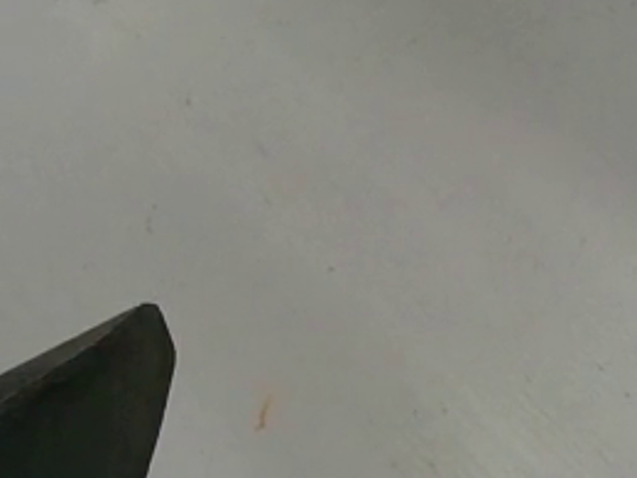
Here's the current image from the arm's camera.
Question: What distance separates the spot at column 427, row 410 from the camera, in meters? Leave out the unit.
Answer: 0.357

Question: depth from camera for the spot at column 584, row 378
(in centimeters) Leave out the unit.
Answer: 35.5

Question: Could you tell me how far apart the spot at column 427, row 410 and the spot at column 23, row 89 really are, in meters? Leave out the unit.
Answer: 0.217

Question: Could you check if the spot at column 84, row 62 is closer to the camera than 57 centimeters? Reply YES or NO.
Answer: YES.

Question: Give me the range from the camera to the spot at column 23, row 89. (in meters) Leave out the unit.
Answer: 0.424

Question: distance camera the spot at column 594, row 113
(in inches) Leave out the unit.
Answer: 15.6

